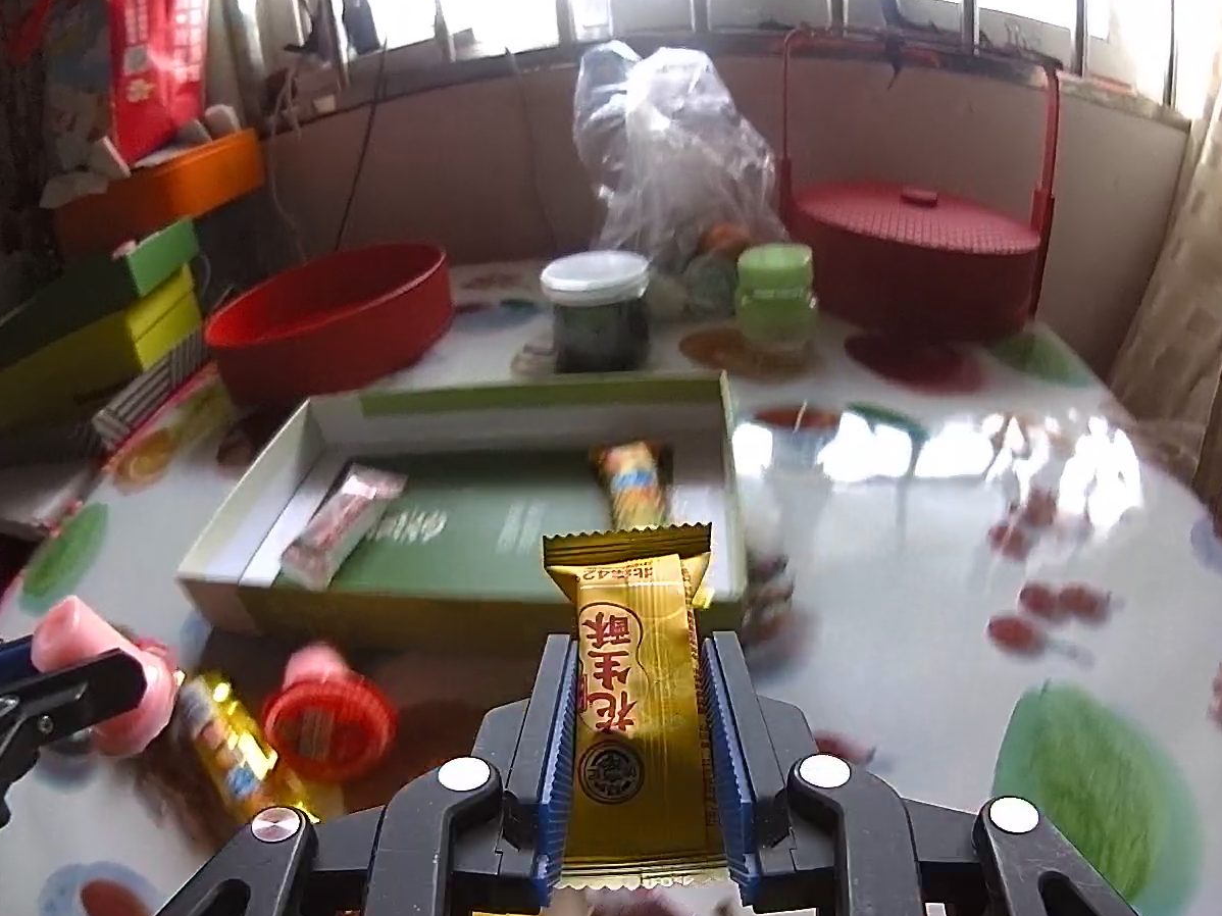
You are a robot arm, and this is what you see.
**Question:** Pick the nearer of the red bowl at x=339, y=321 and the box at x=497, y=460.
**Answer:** box

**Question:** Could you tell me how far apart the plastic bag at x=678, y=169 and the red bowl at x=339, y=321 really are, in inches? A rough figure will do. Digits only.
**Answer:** 10

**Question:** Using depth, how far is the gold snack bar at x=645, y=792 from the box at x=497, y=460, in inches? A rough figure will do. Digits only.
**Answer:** 10

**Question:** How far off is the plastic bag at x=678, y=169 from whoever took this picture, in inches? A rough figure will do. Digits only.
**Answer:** 17

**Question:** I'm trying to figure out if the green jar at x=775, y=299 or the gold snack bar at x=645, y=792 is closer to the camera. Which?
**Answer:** gold snack bar

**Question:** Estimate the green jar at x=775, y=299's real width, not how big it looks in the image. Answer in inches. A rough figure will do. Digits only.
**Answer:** 2

